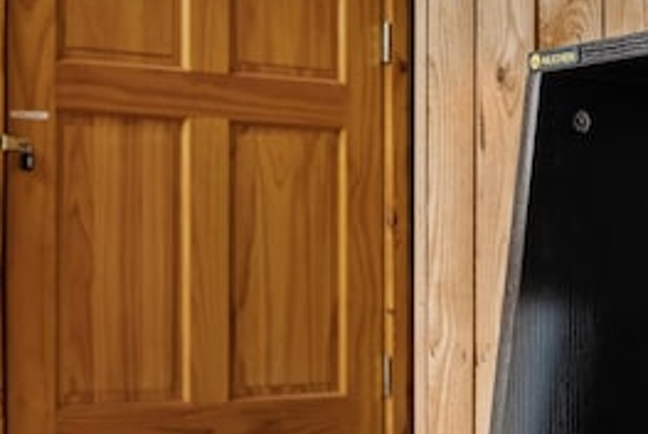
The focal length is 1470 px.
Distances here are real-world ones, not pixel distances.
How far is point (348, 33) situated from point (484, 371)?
187 centimetres

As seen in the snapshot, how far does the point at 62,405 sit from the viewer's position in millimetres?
3044

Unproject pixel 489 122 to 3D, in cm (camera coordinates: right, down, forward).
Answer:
(19, -11, 173)

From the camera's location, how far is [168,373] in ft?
10.5

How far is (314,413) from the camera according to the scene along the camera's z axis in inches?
134

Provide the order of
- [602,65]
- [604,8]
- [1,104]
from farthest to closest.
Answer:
[1,104], [604,8], [602,65]

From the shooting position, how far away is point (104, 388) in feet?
10.2

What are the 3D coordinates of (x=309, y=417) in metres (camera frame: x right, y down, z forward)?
(-0.03, 0.46, 3.39)

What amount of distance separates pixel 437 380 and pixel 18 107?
4.92 ft

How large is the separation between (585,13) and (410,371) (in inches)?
79.7

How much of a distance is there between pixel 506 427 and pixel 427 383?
557 millimetres

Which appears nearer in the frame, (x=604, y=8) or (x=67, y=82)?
(x=604, y=8)

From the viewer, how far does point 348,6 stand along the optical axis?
349cm

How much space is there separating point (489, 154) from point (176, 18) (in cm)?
164

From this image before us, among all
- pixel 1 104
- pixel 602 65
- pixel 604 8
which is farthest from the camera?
pixel 1 104

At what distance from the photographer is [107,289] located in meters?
3.13

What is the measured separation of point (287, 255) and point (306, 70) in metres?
0.43

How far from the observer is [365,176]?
350cm

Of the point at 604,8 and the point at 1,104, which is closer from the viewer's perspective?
the point at 604,8

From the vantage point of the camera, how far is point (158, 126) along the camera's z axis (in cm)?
321

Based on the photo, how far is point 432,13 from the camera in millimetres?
1840

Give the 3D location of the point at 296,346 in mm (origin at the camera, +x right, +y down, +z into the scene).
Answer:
(-63, 299, 3387)
